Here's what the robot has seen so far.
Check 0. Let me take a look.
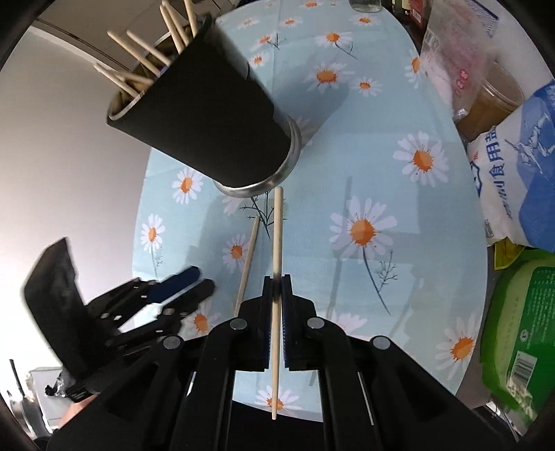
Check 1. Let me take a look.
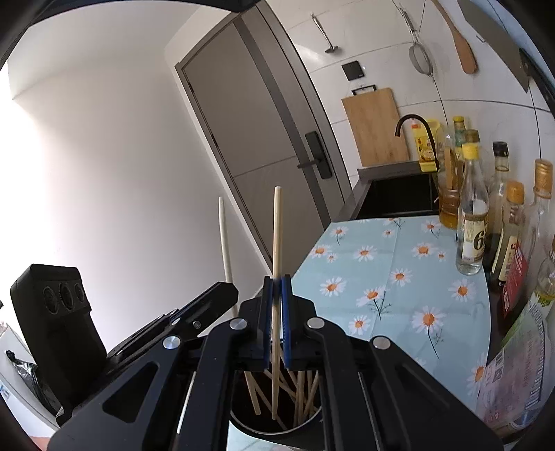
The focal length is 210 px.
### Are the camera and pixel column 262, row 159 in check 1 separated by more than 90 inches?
No.

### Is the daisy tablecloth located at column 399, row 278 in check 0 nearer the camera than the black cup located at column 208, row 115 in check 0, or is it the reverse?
The black cup.

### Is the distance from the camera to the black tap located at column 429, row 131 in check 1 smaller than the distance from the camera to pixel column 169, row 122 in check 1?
Yes.

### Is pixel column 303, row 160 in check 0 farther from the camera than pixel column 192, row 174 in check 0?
No.

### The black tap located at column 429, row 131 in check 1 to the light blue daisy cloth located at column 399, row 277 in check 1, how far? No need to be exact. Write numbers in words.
Twenty-five inches.

